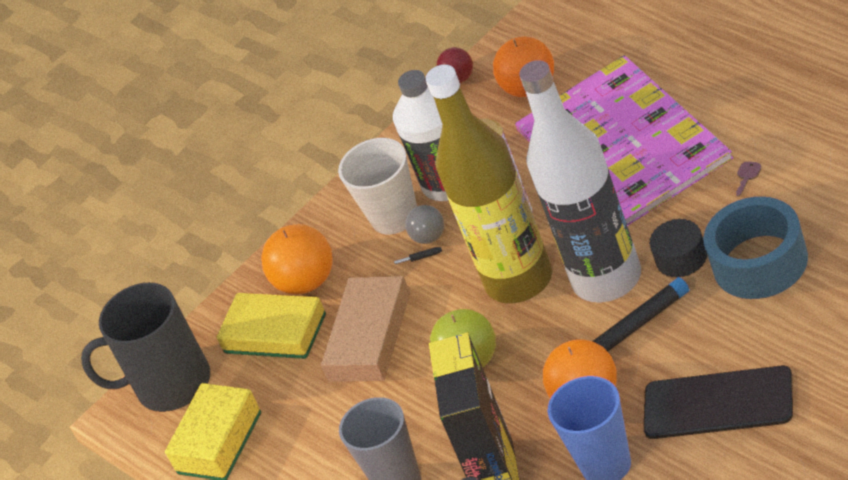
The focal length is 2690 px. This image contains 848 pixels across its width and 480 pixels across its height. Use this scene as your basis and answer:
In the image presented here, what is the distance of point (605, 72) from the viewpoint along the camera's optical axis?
3.04m

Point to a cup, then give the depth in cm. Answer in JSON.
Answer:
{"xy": [379, 440], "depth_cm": 271.0}

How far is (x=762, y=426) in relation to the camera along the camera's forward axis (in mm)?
2635

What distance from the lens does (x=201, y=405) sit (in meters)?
2.82

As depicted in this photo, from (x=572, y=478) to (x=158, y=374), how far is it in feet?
1.56

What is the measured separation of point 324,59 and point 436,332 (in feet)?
5.21

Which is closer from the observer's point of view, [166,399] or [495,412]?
[495,412]

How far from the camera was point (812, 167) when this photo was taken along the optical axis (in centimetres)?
286.0

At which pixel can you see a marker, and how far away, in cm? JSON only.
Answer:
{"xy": [642, 314], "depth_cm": 276.2}

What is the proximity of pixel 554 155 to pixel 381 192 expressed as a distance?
0.980 ft

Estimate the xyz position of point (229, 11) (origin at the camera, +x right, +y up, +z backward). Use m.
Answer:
(-0.322, 0.379, -4.457)

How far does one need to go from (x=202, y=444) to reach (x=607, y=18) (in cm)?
72.7

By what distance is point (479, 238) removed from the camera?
109.54 inches

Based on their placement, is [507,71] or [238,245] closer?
[507,71]

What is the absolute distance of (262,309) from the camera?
2.91 meters

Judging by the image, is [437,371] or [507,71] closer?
[437,371]

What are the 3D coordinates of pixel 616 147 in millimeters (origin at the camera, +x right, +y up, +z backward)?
(211, 102, -2951)

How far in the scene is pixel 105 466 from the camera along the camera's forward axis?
3.82 m

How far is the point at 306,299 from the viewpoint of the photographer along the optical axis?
9.521 feet
